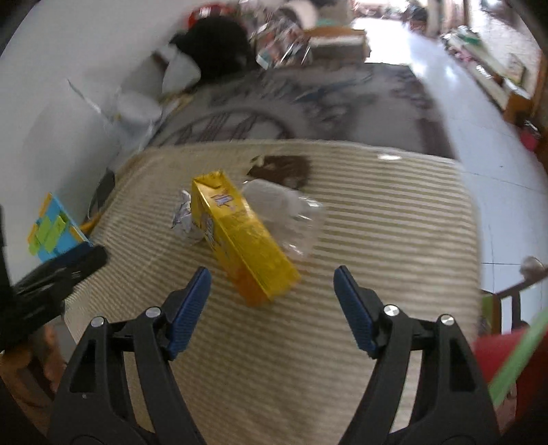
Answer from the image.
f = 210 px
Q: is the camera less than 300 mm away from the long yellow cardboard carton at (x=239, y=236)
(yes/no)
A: Yes.
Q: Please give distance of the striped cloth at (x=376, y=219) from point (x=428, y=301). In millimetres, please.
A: Estimated: 110 mm.
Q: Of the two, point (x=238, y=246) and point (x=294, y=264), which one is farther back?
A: The more distant is point (x=294, y=264).
